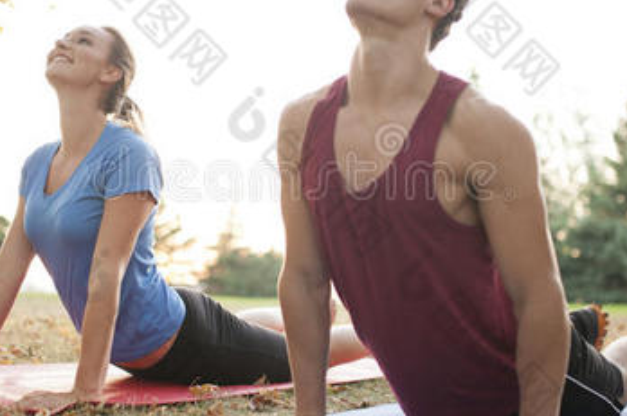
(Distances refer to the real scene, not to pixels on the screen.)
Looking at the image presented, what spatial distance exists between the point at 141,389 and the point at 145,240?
2.53 feet

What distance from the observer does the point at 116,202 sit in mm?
3655

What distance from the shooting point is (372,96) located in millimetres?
2763

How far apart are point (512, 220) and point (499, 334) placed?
0.50 meters

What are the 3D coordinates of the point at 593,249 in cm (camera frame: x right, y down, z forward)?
(1084, 158, 3056)

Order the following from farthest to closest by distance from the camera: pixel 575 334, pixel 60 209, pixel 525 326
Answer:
pixel 60 209 > pixel 575 334 > pixel 525 326

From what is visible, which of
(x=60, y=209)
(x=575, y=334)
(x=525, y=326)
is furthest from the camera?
(x=60, y=209)

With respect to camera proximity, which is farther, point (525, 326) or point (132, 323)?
point (132, 323)

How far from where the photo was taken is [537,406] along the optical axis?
2585mm

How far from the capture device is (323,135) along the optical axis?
2801mm

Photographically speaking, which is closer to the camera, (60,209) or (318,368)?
(318,368)

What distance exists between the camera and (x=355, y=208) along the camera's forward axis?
2.68 meters

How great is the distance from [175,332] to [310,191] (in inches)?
65.3

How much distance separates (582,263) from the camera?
30.7m

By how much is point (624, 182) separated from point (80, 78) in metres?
32.8

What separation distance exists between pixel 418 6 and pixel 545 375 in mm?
1328

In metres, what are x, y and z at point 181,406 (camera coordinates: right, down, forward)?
(-0.64, 0.95, 3.84)

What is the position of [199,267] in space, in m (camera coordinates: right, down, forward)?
(-5.71, 2.94, 39.22)

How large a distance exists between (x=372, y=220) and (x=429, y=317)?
40cm

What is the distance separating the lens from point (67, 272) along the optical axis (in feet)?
12.8

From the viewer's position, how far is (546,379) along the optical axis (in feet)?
8.50

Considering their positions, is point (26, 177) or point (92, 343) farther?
point (26, 177)

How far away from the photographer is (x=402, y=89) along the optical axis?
2.73 m
